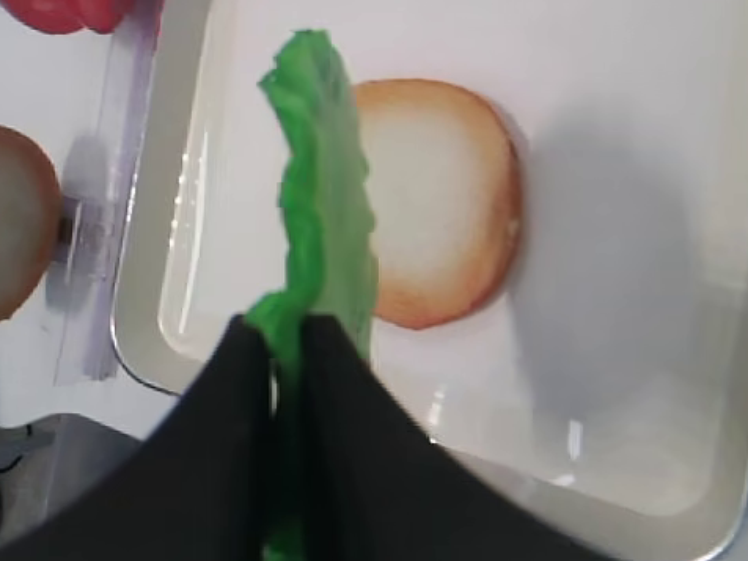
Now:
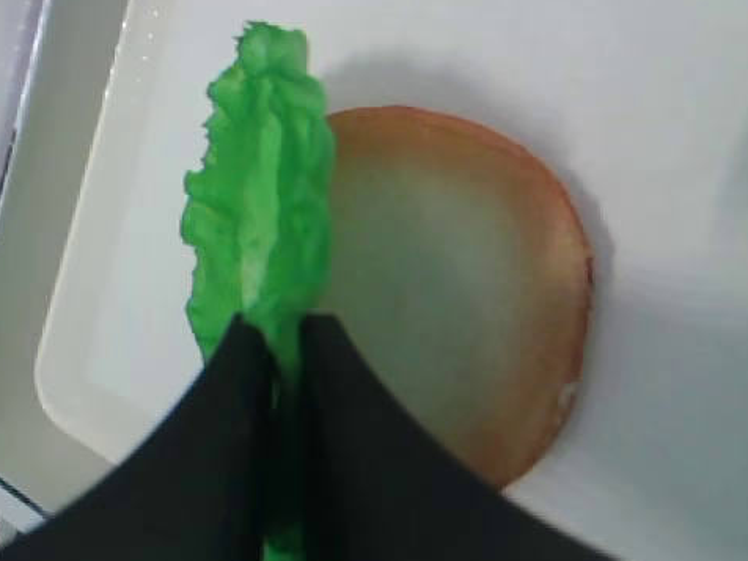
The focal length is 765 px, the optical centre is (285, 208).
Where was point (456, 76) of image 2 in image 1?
[419, 57]
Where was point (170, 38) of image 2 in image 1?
[232, 70]
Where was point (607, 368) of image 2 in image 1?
[539, 215]
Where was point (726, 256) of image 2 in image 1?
[595, 130]
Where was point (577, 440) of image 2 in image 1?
[530, 265]
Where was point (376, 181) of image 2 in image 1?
[378, 122]
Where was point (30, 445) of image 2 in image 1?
[163, 363]
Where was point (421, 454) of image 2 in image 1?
on the gripper
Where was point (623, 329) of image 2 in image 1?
[544, 188]
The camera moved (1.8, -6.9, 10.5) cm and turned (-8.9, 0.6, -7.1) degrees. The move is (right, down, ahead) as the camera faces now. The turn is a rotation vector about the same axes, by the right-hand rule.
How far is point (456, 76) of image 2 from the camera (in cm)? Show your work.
Same point in image 1: (419, 57)
Lens distortion: small
With the camera's turn undone = (419, 57) rotated by (8.9, -0.6, 7.1) degrees = (442, -52)
Parallax in y = -52 - 76 = -128 px
Pixels from centre = -52 - 208 = -260 px
Depth = (focal length * move down - pixels from centre * move ahead) / parallax = (765 * (-6.9) - (-260) * 10.5) / (-128) = (-5278.5 - (-2730)) / (-128) = -2548.5 / (-128) = 19.9 cm
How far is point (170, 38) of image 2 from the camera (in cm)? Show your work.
Same point in image 1: (232, 70)
Lens distortion: small
With the camera's turn undone = (232, 70) rotated by (8.9, -0.6, 7.1) degrees = (247, -63)
Parallax in y = -63 - 38 = -101 px
Pixels from centre = -63 - 208 = -271 px
Depth = (focal length * move down - pixels from centre * move ahead) / parallax = (765 * (-6.9) - (-271) * 10.5) / (-101) = (-5278.5 - (-2845.5)) / (-101) = -2433 / (-101) = 24.1 cm
